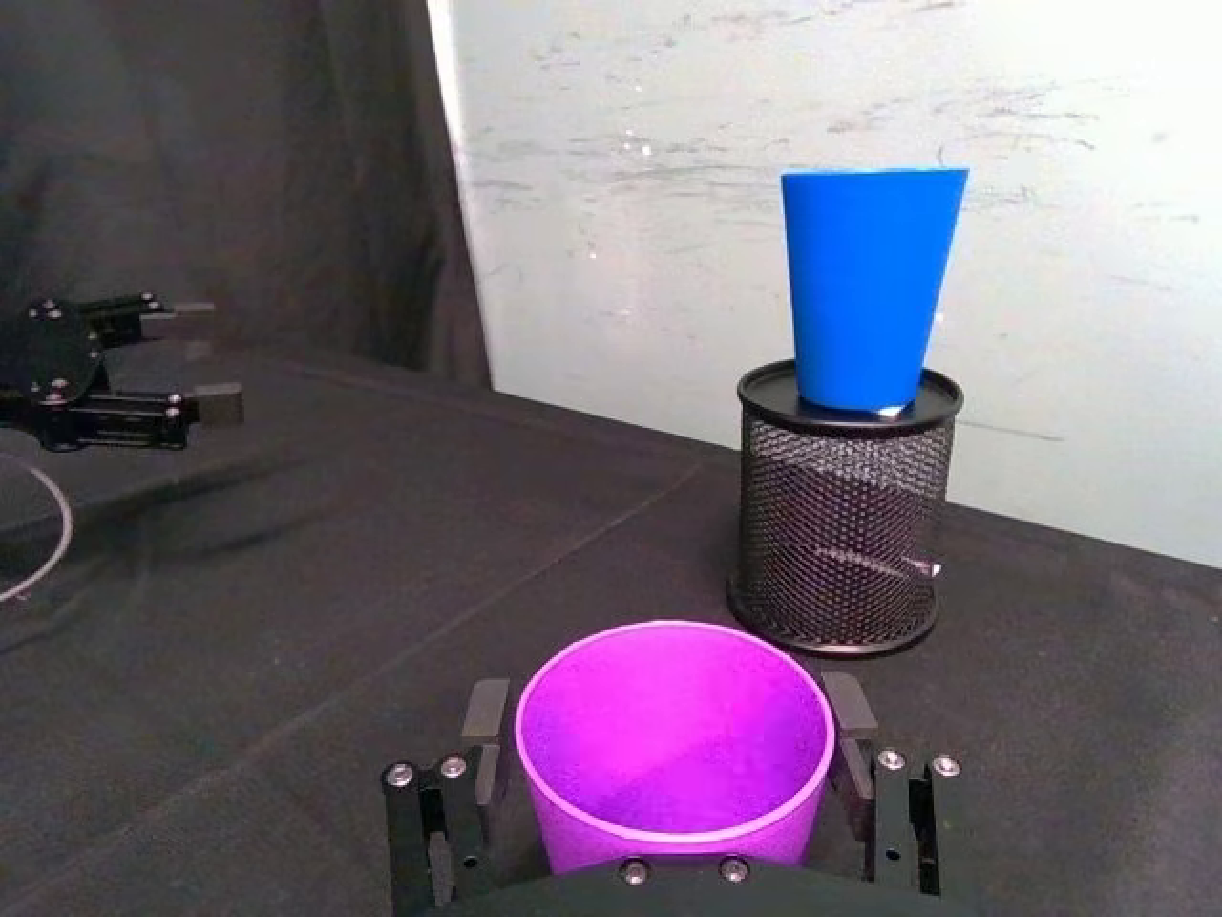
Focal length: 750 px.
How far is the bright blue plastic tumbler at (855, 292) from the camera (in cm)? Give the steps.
True span ≈ 5.0 cm
Edges: (791, 292), (940, 292)
Span in the image = 940 − 791 = 149 px
Distance from the camera = focal length × true span ÷ span in the image = 750 × 5.0 ÷ 149 = 25.2 cm
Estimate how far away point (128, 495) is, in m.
0.47
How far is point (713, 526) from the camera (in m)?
0.40
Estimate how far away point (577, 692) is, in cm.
16.1
